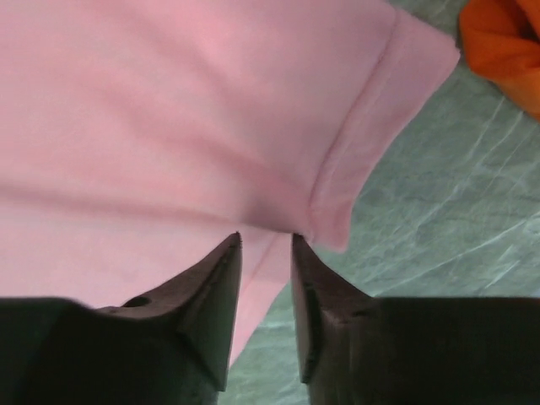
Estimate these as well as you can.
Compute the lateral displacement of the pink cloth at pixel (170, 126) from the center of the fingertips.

35 millimetres to the left

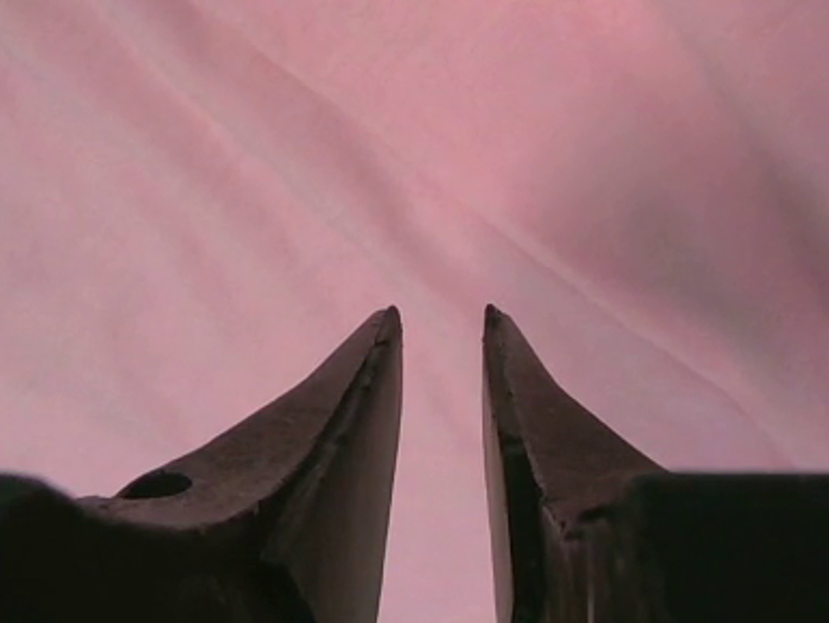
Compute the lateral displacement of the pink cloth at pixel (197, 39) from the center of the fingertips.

52 millimetres to the left

